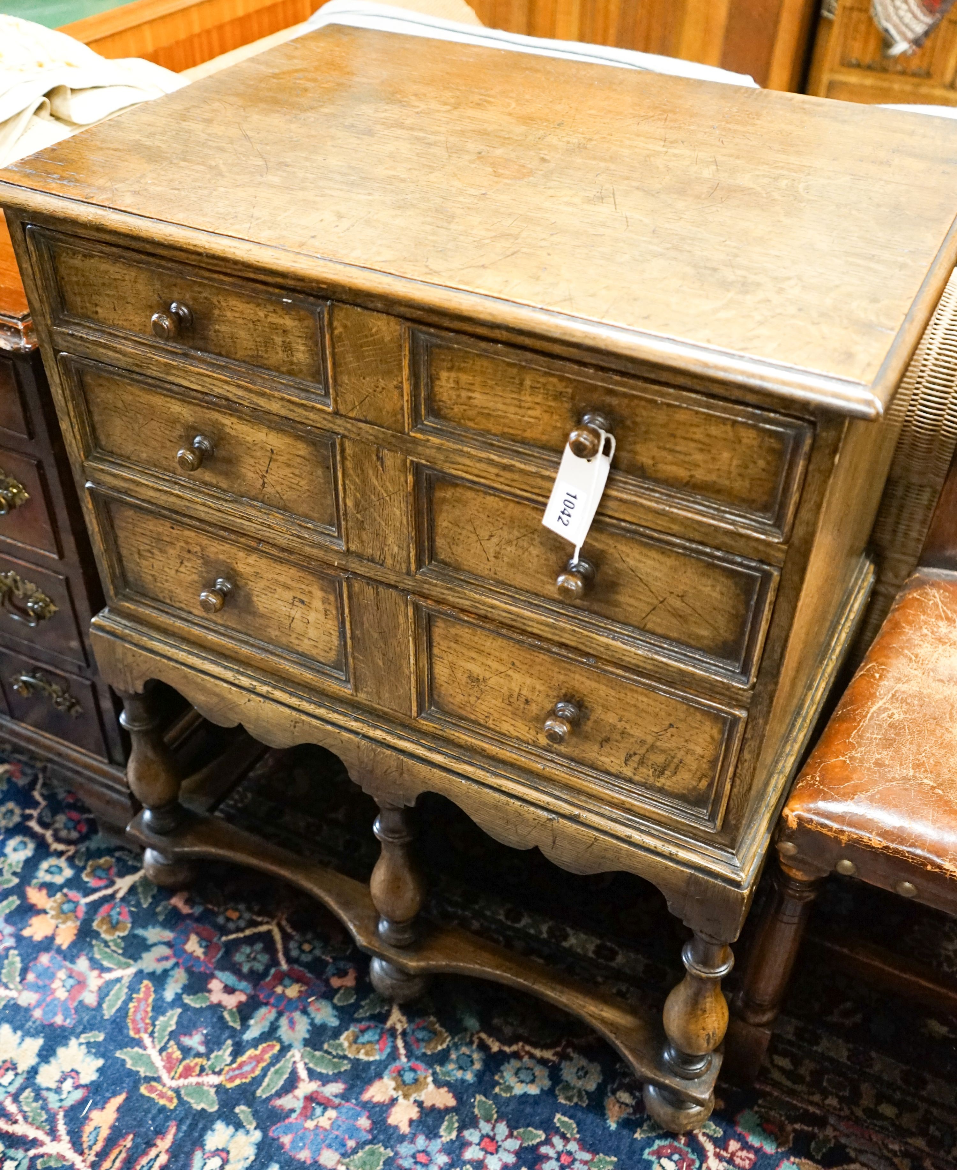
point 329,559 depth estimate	1306 mm
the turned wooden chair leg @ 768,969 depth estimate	1433 mm
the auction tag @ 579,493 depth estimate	1149 mm
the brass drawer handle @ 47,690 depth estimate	1682 mm
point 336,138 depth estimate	1313 mm
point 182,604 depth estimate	1434 mm
